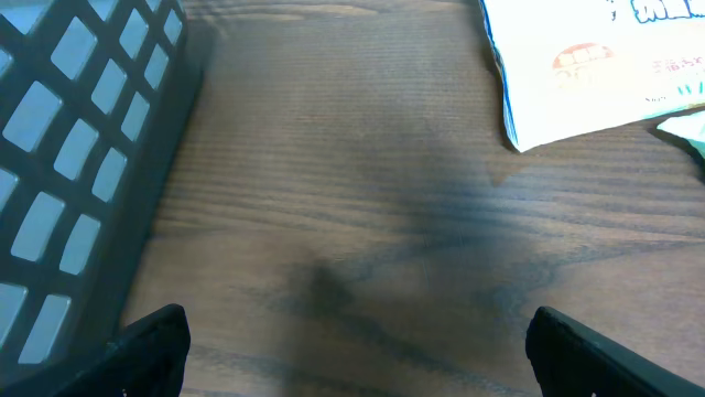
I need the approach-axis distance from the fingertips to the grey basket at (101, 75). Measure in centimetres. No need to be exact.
10 centimetres
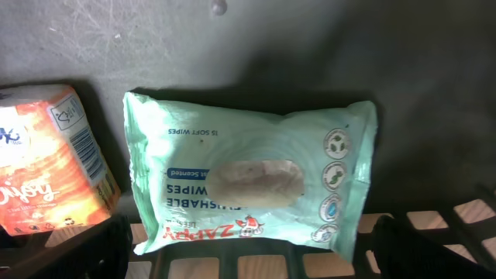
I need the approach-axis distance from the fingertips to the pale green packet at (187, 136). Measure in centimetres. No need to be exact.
3 centimetres
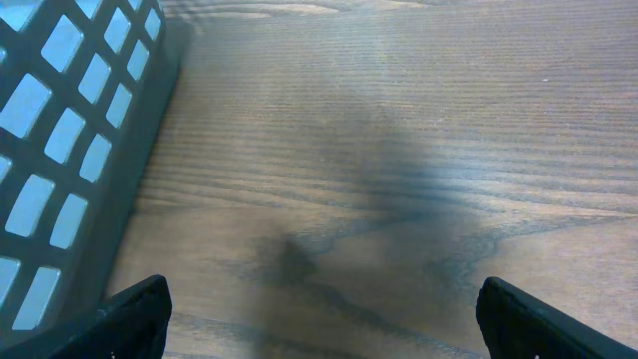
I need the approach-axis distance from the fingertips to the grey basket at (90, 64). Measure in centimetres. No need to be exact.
10 centimetres
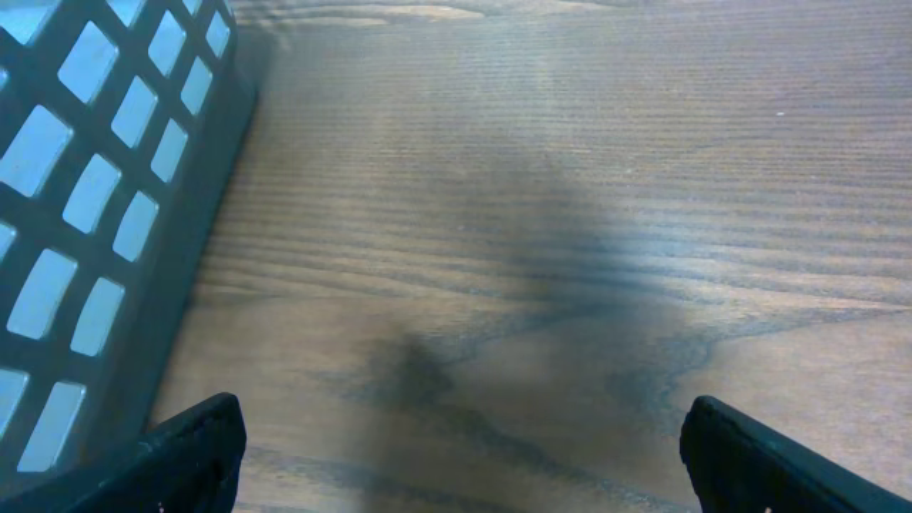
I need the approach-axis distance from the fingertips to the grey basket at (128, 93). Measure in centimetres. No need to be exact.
10 centimetres
